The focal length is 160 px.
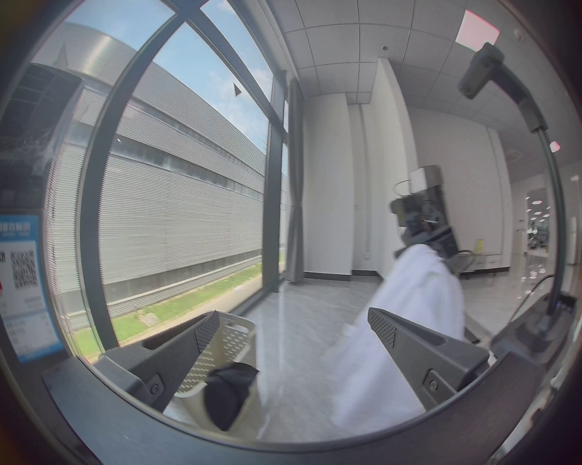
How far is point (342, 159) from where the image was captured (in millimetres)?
1880

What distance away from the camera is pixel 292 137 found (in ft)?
5.39

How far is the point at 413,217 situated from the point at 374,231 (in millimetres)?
1945

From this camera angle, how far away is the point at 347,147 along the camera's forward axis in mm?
1848

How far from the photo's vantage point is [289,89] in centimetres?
156.1

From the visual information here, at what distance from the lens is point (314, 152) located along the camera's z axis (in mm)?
1964

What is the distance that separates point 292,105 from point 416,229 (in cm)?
205.1

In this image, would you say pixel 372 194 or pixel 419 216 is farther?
pixel 372 194

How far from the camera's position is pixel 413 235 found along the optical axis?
25.0 cm

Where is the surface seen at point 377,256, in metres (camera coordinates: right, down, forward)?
(1.175, 0.314, 1.979)

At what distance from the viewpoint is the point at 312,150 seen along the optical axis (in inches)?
77.48

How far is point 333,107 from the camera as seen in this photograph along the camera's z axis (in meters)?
1.84

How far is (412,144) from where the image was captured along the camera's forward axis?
44.51 inches

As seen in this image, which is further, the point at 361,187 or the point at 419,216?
the point at 361,187

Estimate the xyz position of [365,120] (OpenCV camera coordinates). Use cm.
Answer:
(111.0, -170.3, 191.5)

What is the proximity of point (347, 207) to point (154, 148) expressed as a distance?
191.7cm

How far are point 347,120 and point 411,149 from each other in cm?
108.1

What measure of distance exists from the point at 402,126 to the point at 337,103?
115.3 cm

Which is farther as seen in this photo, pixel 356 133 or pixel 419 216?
pixel 356 133

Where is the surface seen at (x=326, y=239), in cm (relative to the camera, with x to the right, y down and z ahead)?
(45.7, 7.9, 200.2)

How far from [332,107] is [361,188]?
1247 mm
